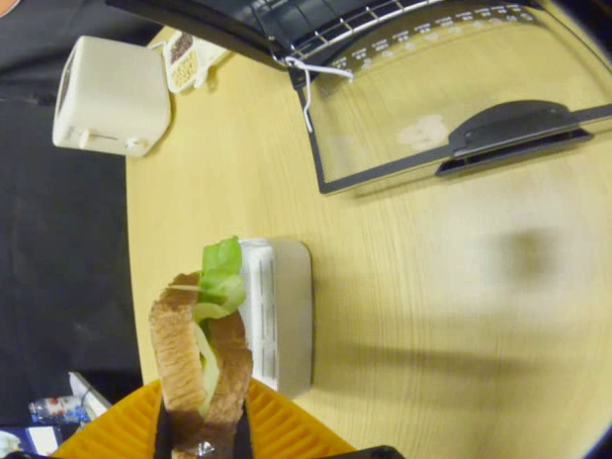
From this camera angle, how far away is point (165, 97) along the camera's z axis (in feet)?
1.288

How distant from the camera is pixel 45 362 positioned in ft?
2.538

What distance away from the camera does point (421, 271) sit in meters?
0.214

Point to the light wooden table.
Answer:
(451, 309)

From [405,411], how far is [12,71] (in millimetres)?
978

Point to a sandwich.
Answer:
(200, 358)

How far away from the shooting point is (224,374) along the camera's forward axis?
3.97 inches

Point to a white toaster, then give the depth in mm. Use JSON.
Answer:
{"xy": [111, 97], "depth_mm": 319}

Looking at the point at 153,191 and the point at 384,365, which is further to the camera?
the point at 153,191

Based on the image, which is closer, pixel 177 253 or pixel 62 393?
pixel 177 253

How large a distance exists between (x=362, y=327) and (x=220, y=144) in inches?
10.80

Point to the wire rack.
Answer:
(384, 7)

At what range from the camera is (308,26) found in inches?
9.01

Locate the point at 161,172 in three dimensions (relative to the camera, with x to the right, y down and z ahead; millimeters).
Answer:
(-208, -101, 430)

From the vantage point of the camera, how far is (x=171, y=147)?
42.0cm

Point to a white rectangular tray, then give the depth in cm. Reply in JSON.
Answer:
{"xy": [282, 313], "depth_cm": 21.1}

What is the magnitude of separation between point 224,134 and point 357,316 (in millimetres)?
270

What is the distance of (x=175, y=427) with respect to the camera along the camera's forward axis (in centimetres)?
8.4

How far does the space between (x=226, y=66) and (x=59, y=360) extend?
48.26 inches

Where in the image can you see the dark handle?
(511, 131)

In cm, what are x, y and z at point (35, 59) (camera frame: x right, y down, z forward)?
(-56.4, -49.4, 42.9)

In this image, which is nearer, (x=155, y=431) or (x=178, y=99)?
(x=155, y=431)

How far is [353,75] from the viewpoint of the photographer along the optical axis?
0.243m
